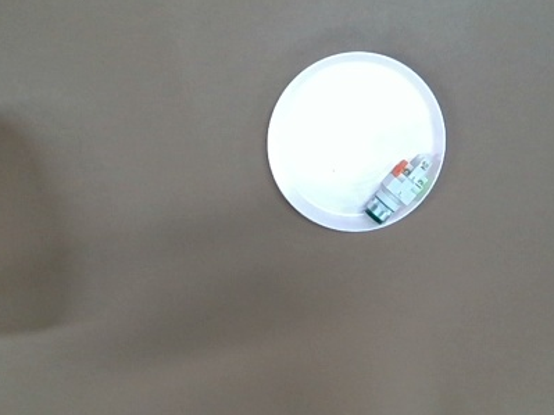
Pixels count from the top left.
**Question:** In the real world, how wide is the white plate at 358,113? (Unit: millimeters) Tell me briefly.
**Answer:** It's about 183 mm across.

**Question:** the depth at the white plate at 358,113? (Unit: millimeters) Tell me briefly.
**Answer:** Estimated at 563 mm.

